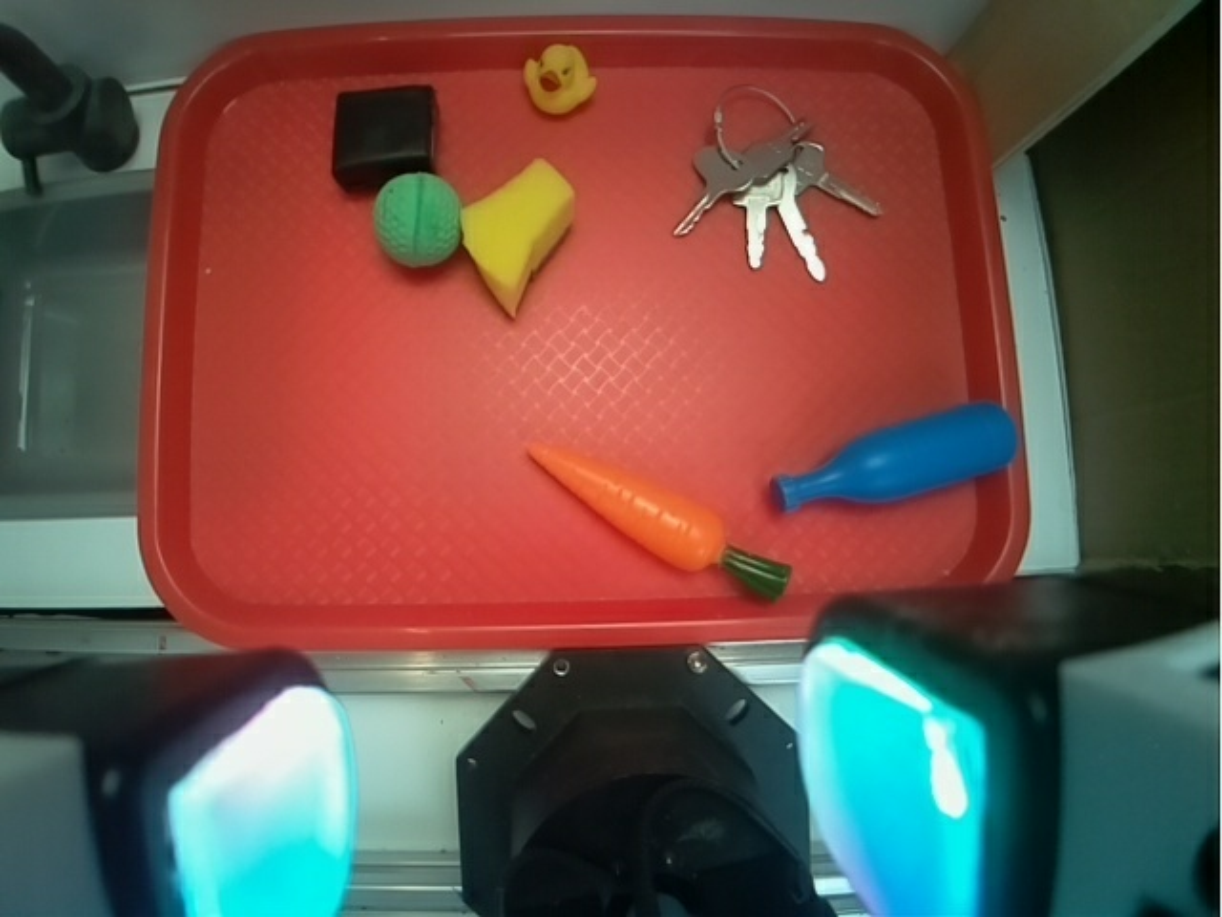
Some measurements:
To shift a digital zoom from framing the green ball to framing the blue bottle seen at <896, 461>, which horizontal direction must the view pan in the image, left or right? right
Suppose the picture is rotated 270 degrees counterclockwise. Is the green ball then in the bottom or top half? top
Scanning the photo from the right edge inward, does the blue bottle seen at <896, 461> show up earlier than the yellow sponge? yes
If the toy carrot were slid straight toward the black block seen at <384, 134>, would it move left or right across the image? left
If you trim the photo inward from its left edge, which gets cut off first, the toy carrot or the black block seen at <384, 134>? the black block
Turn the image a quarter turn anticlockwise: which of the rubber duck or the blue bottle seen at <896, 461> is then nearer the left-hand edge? the rubber duck
